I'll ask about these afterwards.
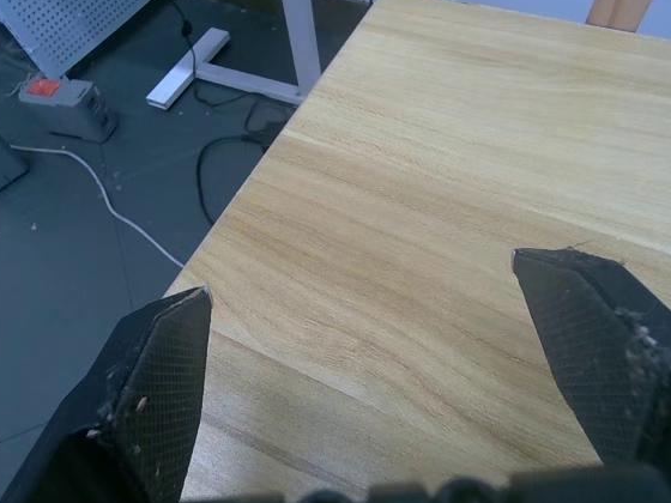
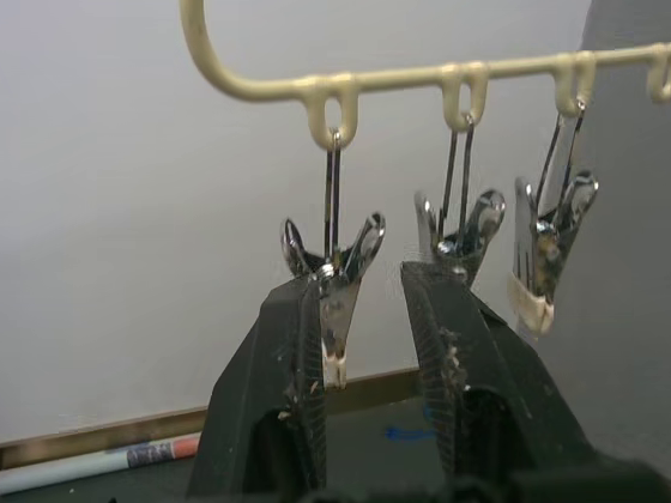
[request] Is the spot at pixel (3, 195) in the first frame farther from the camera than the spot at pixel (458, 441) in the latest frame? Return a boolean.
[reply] true
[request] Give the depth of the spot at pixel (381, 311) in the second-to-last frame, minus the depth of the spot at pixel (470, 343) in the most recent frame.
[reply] 8.2 cm
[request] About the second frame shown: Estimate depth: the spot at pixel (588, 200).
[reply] 12.9 cm
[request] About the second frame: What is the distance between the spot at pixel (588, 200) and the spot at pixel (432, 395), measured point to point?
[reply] 8.4 cm
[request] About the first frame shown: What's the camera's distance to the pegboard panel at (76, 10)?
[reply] 115.8 cm
